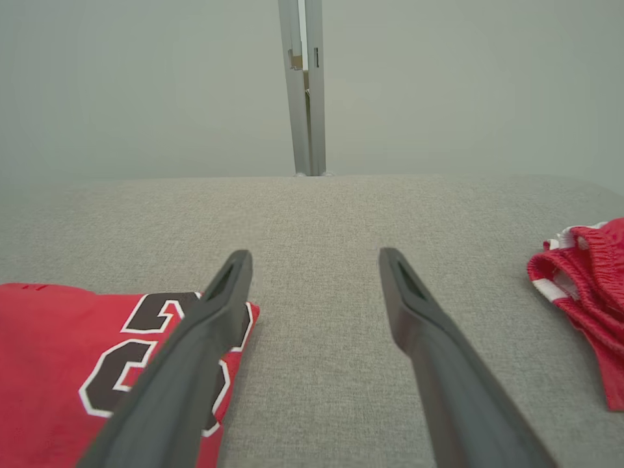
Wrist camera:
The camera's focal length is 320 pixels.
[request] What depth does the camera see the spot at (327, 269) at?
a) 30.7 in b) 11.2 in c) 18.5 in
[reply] b
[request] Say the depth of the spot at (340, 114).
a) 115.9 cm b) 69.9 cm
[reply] b
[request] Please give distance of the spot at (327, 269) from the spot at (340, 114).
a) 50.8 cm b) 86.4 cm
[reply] a
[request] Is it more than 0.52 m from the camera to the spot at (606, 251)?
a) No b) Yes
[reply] a
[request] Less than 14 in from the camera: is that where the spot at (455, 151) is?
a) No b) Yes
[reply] a
